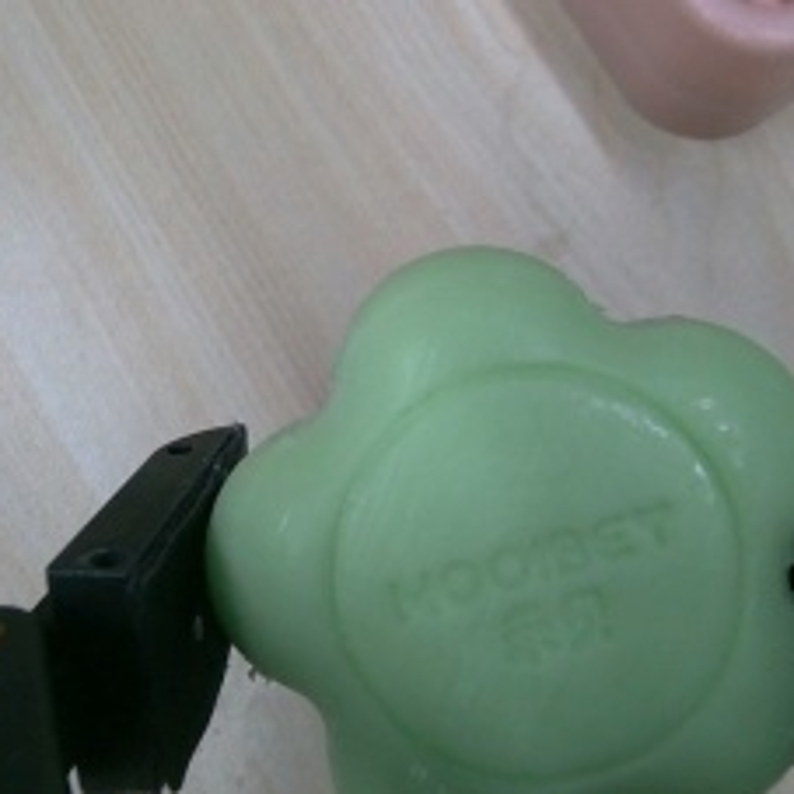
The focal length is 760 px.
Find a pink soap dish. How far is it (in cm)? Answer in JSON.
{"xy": [711, 61], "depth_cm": 13.8}
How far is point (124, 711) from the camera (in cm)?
6.7
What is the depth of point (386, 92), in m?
0.162
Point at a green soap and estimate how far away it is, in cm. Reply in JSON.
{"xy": [505, 536], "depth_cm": 6.8}
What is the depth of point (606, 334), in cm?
7.3
